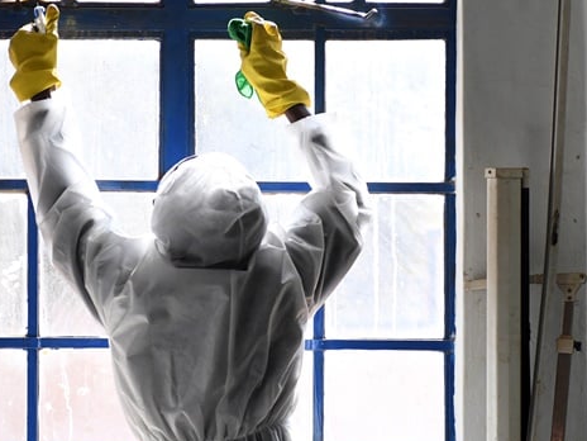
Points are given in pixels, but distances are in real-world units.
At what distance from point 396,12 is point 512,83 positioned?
33 centimetres

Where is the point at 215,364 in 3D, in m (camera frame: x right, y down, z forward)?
(-0.15, 0.28, 2.43)

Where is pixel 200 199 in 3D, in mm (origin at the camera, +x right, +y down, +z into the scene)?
(-181, -41, 2393)

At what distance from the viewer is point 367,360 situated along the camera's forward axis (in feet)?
9.65

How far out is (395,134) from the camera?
2.92 meters

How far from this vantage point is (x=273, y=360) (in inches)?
97.8

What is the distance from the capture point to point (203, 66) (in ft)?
9.62

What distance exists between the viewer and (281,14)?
2898 millimetres

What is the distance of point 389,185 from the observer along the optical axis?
290 centimetres

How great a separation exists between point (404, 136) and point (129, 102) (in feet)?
2.16

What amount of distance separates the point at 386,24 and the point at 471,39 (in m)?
0.23

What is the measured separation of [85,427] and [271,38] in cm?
103

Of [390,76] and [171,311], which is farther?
[390,76]

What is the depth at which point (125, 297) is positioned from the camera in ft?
8.05

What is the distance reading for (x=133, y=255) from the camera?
2.50 m

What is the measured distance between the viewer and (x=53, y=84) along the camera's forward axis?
2.61m

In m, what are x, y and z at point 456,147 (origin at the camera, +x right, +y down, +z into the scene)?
(0.38, -0.17, 2.90)

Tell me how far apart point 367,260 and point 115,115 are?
0.69m

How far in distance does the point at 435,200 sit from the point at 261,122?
1.49 feet

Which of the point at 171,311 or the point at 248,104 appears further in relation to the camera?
the point at 248,104
